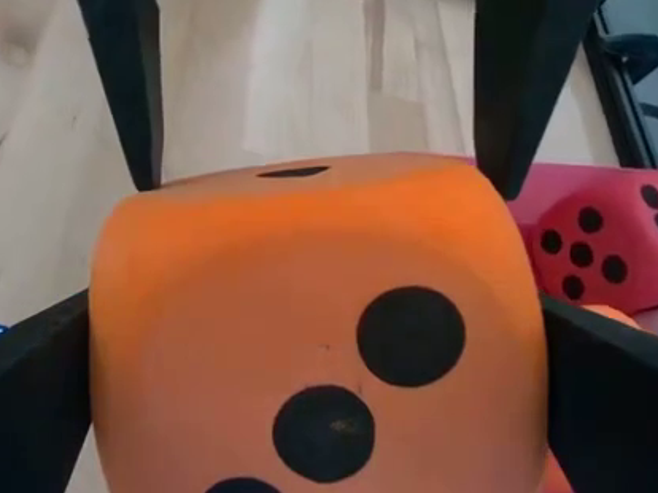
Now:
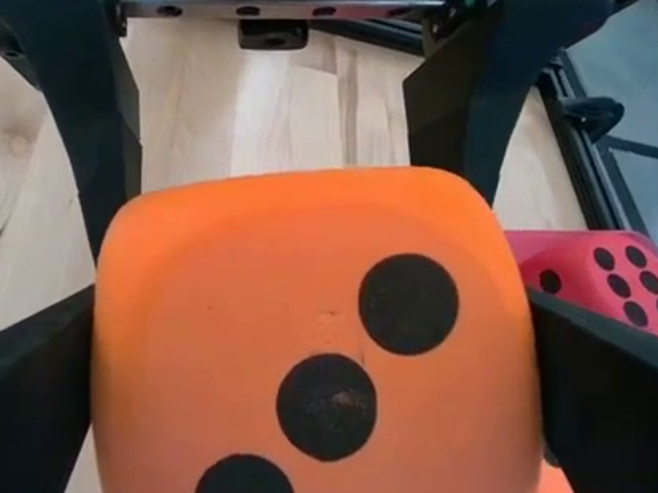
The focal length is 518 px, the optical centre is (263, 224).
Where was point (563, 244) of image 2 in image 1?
[607, 180]
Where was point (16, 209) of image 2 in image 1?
[16, 121]
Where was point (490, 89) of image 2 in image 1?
moved
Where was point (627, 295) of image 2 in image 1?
out of view
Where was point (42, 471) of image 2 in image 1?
on the gripper
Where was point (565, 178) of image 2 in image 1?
[601, 120]
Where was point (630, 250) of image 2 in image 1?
out of view
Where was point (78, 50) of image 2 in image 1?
out of view
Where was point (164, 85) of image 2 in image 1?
out of view
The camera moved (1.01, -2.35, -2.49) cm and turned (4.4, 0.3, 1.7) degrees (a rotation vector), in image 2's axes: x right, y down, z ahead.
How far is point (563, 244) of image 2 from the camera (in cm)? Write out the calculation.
Match in image 1: (607, 180)
Lens distortion: small
With the camera's turn undone = (607, 180) rotated by (-4.4, -0.3, -1.7) degrees = (601, 210)
Parallax in x = 601 − 563 = 38 px
Pixels from centre = 601 − 263 = 338 px
Depth = (focal length × move right − pixels from centre × move ahead) ÷ parallax = (518 × 1.01 − 338 × (-2.49)) ÷ 38 = (523.18 − (-841.62)) ÷ 38 = 1364.8 ÷ 38 = 35.9 cm
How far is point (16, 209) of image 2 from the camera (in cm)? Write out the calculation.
Match in image 1: (16, 121)
Lens distortion: small
With the camera's turn undone = (16, 121) rotated by (-4.4, -0.3, -1.7) degrees = (13, 169)
Parallax in y = 169 − 209 = -40 px
Pixels from centre = 169 − 224 = -55 px
Depth = (focal length × move down − pixels from centre × move ahead) ÷ parallax = (518 × (-2.35) − (-55) × (-2.49)) ÷ (-40) = (-1217.3 − 136.95) ÷ (-40) = -1354.25 ÷ (-40) = 33.9 cm
